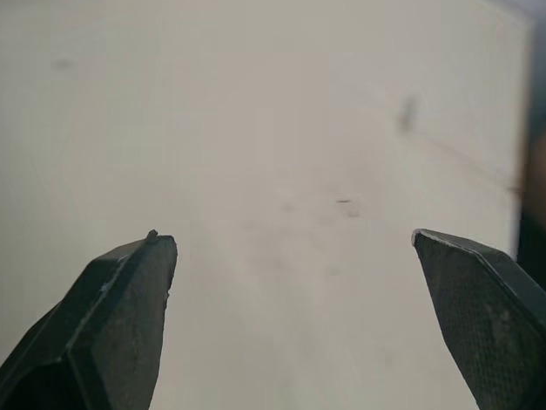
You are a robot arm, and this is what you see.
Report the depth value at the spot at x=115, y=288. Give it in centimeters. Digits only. 6.3
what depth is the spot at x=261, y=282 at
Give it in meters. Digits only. 0.175
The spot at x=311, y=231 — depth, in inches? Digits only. 8.2
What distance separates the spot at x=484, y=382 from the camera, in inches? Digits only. 2.7
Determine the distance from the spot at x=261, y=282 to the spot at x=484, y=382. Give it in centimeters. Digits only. 11.8
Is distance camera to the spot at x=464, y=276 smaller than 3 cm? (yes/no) No.
